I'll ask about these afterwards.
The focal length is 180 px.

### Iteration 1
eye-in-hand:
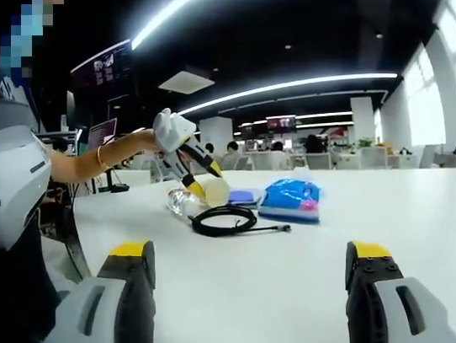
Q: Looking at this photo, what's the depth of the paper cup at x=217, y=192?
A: 419 millimetres
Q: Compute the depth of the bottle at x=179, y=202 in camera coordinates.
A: 390 millimetres

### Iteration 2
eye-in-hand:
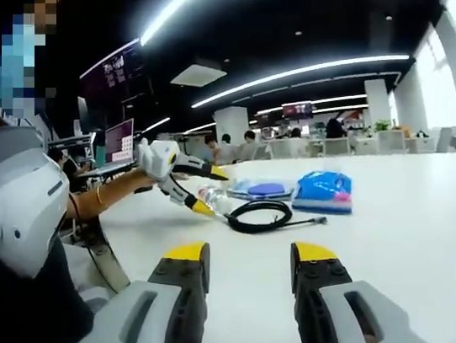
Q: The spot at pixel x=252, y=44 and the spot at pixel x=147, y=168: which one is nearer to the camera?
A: the spot at pixel x=147, y=168
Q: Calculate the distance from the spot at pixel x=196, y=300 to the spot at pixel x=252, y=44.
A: 3832 millimetres
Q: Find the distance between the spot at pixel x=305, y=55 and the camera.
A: 3253 millimetres
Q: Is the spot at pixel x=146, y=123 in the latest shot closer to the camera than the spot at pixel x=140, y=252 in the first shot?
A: no
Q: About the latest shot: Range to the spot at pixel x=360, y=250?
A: 170 millimetres
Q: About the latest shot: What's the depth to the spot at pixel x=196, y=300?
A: 69 millimetres
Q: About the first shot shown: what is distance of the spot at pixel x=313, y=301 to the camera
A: 118 millimetres
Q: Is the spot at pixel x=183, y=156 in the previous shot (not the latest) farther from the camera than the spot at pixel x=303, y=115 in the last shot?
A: no
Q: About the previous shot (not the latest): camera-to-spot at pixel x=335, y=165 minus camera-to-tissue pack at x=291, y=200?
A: 2476 millimetres
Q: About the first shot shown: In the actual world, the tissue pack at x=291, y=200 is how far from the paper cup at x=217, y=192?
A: 174 millimetres
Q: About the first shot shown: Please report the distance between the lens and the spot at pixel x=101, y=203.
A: 519 millimetres
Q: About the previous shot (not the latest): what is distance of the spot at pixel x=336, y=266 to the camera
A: 162 millimetres
